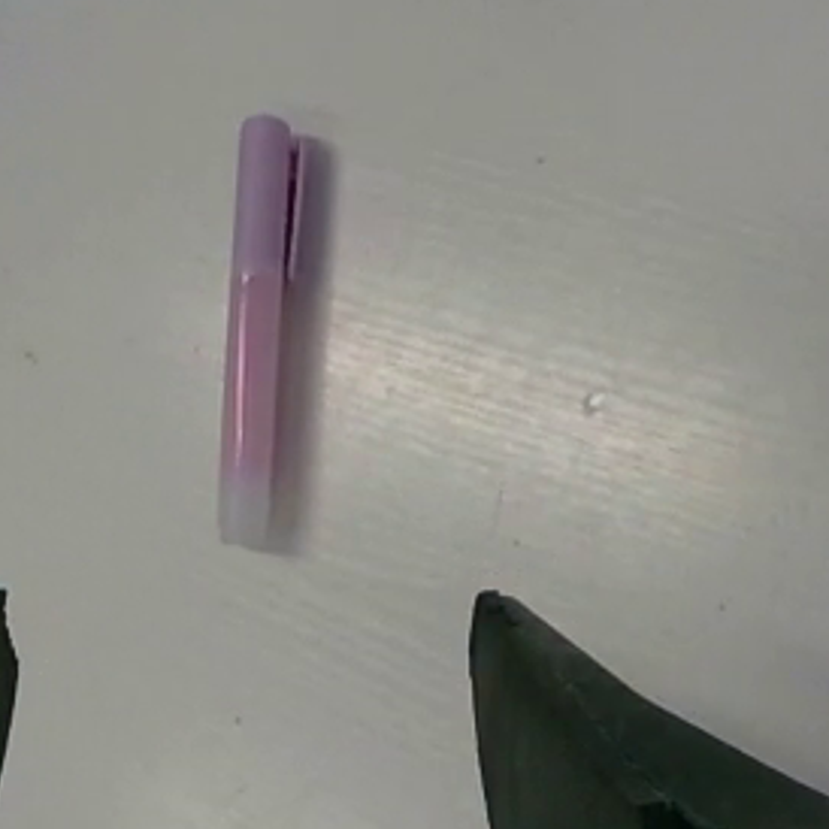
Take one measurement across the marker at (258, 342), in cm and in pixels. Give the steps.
Physical span ≈ 11.5 cm
Opposite edges: (244, 546), (274, 120)
Apparent span = √((274 - 244)² + (546 - 120)²) = 427 px
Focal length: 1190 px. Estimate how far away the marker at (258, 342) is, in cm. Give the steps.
Distance = focal length · physical span / apparent span = 1190 · 11.5 / 427 = 32.0 cm
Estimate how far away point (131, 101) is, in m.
0.365
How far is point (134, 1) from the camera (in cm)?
36.7
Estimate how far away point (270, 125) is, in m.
0.320
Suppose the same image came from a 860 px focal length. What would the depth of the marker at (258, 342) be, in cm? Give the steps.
Distance = focal length · physical span / apparent span = 860 · 11.5 / 427 = 23.2 cm
